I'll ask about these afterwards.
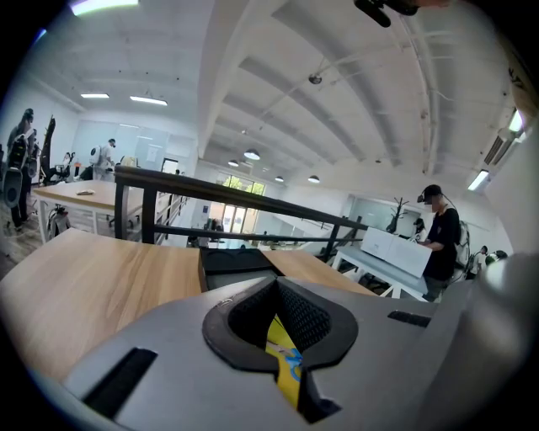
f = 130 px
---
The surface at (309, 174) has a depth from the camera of 20.1 ft.
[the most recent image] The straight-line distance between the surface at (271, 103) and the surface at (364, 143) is 10.6 ft.
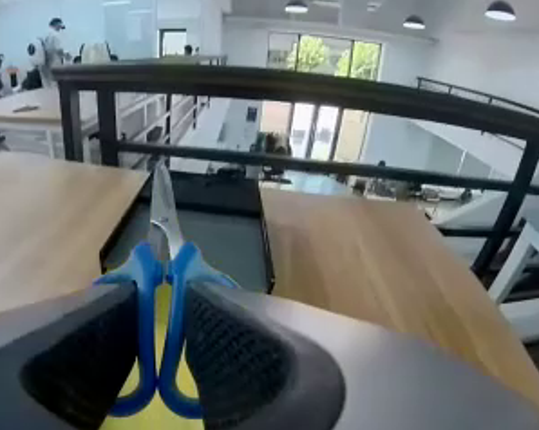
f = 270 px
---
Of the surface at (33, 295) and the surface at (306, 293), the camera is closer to the surface at (33, 295).
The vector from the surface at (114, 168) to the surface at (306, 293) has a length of 1.7 ft.
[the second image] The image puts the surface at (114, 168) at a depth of 1.9 ft.
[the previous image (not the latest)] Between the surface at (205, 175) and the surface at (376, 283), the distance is 23.2 ft.
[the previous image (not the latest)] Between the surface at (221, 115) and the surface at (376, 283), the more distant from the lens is the surface at (221, 115).
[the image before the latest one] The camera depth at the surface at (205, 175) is 18.1 ft.
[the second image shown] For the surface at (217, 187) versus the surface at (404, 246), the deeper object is the surface at (404, 246).
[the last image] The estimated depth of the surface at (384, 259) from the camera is 1.6 ft.
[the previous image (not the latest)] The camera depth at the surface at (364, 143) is 11.2 ft.
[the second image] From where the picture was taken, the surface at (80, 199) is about 1.5 ft away.
